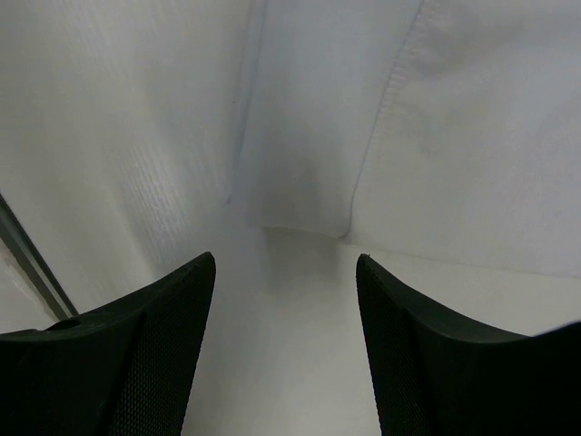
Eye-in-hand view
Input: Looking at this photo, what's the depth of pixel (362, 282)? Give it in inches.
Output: About 5.1 in.
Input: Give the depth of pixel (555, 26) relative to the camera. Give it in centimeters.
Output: It's roughly 16.9 cm from the lens.
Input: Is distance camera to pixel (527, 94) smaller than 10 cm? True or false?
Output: false
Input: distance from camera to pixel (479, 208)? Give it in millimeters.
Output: About 215 mm from the camera.
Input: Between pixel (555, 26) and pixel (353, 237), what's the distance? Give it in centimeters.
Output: 14.4 cm
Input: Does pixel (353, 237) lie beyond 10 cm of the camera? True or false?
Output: true
